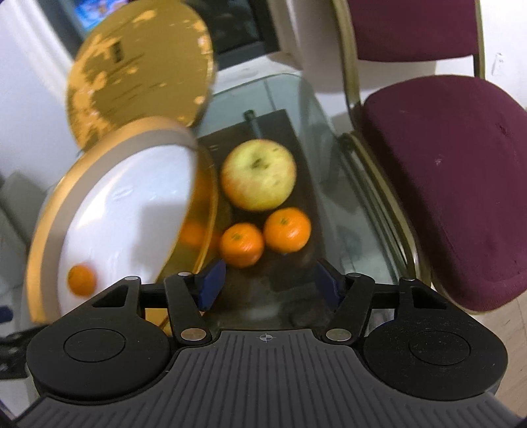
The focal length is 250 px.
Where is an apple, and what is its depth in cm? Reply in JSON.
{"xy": [259, 171], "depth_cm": 24.1}
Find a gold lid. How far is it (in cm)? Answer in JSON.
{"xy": [147, 61], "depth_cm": 33.9}
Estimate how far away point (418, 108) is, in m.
0.311
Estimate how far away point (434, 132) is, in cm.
28.4
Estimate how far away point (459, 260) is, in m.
0.209
